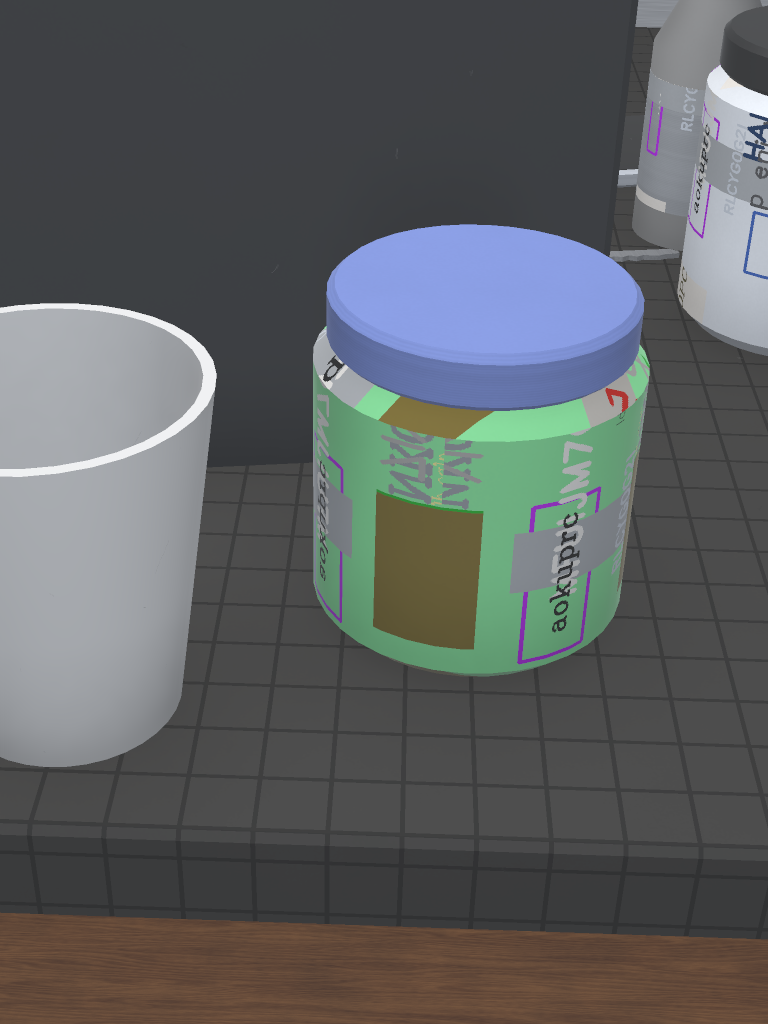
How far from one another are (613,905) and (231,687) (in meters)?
0.110

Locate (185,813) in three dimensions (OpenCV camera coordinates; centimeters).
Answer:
(-4.6, 7.0, 35.3)

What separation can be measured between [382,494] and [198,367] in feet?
0.178

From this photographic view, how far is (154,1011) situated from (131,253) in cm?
106.0

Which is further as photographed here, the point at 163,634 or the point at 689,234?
the point at 689,234

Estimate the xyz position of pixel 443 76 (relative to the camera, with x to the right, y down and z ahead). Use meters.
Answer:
(0.016, -0.120, 0.421)

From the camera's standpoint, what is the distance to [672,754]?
374mm

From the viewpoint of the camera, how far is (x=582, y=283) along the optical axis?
0.377m

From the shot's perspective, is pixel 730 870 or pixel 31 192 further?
pixel 31 192

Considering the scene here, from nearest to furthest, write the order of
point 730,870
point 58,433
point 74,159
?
point 730,870 → point 58,433 → point 74,159

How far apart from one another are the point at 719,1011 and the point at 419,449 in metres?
1.150

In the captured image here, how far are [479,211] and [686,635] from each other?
0.447 feet

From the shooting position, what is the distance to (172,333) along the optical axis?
36.0 cm

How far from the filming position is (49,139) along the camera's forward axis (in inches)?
16.40

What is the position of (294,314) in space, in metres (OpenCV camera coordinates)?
(-0.027, -0.059, 0.455)

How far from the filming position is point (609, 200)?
1.469ft

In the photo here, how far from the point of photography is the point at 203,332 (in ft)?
1.491

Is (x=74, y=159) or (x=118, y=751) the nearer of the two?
(x=118, y=751)

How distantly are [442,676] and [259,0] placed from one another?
18.5 centimetres

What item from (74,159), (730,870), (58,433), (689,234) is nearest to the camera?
(730,870)

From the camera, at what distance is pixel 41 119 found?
0.413m

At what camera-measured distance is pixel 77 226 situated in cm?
43.1

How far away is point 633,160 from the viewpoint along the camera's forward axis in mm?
695
